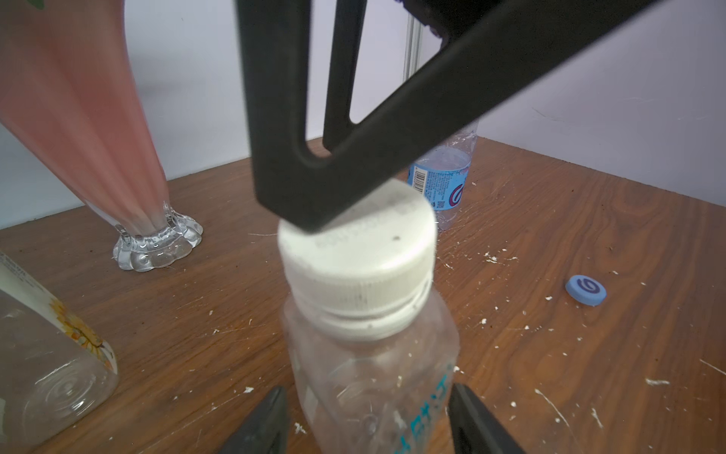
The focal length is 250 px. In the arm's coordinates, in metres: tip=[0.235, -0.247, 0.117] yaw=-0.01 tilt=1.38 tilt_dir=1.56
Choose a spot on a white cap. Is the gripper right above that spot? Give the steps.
White cap: pixel (357, 255)
Going straight down, the gripper lands at: (363, 391)
Gap right in the image ≈ -0.002 m
Gap up in the image ≈ 0.002 m
Image right, in the arm's axes = (cos(yaw), sin(yaw)) = (cos(-0.01), sin(-0.01)) = (1.000, -0.010)
Image up, in the arm's axes = (-sin(yaw), cos(yaw)) = (0.010, 1.000)
Move = gap right · image right + gap up · image up = -0.002 · (1.000, -0.010) + 0.002 · (0.010, 1.000) = (-0.002, 0.002) m
Goal = tip + move = (0.235, -0.247) + (-0.002, 0.002) = (0.233, -0.245) m
Length of the move = √((-0.002)² + 0.002²) = 0.003 m
Lined up (within 0.02 m)? 0.003 < 0.02, so yes
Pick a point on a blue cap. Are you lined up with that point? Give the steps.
Blue cap: pixel (585, 289)
Going straight down, the gripper lands at: (363, 391)
Gap right in the image ≈ 0.230 m
Gap up in the image ≈ 0.136 m
Image right, in the arm's axes = (cos(yaw), sin(yaw)) = (cos(-0.01), sin(-0.01)) = (1.000, -0.010)
Image up, in the arm's axes = (-sin(yaw), cos(yaw)) = (0.010, 1.000)
Move = gap right · image right + gap up · image up = 0.230 · (1.000, -0.010) + 0.136 · (0.010, 1.000) = (0.231, 0.134) m
Goal = tip + move = (0.235, -0.247) + (0.231, 0.134) = (0.466, -0.113) m
Length of the move = √(0.231² + 0.134²) = 0.267 m
Lined up (within 0.02 m)? 0.267 ≥ 0.02, so no
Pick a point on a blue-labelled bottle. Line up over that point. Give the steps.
Blue-labelled bottle: pixel (444, 181)
Going straight down, the gripper lands at: (363, 391)
Gap right in the image ≈ 0.095 m
Gap up in the image ≈ 0.232 m
Image right, in the arm's axes = (cos(yaw), sin(yaw)) = (cos(-0.01), sin(-0.01)) = (1.000, -0.010)
Image up, in the arm's axes = (-sin(yaw), cos(yaw)) = (0.010, 1.000)
Move = gap right · image right + gap up · image up = 0.095 · (1.000, -0.010) + 0.232 · (0.010, 1.000) = (0.097, 0.231) m
Goal = tip + move = (0.235, -0.247) + (0.097, 0.231) = (0.332, -0.016) m
Length of the move = √(0.097² + 0.231²) = 0.251 m
Lined up to begin with (within 0.02 m)? 0.251 ≥ 0.02, so no
